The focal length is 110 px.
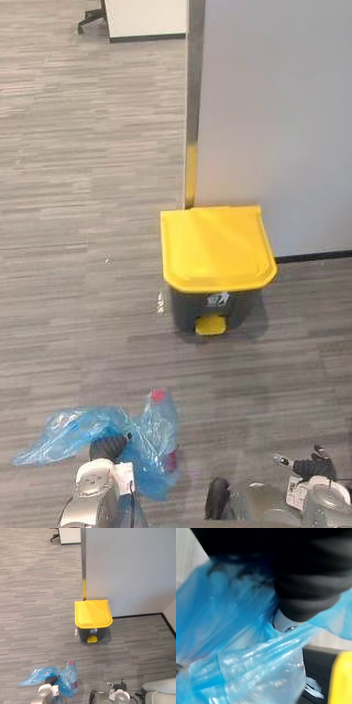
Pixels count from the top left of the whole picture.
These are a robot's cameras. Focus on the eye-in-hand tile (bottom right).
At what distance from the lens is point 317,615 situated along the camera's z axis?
11.5 centimetres

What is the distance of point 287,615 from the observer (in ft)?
0.242

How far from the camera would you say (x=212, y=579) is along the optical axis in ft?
0.292

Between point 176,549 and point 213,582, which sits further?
point 176,549

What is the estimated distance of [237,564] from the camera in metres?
0.076

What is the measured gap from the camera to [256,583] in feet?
0.272

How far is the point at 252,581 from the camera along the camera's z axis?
82mm

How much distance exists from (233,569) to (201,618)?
6.6 centimetres

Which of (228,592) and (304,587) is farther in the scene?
(228,592)

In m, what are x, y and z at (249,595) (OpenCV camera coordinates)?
(-0.011, -0.016, 0.089)

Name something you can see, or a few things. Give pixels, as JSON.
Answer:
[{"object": "bag", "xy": [231, 650]}]

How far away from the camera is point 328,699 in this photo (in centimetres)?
38.3

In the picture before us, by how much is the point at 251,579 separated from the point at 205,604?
0.186 ft

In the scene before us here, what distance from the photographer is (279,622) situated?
0.088 metres

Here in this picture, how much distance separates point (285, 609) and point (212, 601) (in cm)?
7.1

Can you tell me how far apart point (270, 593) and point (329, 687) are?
17.90 inches

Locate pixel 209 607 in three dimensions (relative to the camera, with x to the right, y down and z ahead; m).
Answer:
(-0.052, -0.008, 0.109)

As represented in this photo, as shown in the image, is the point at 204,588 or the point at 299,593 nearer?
the point at 299,593
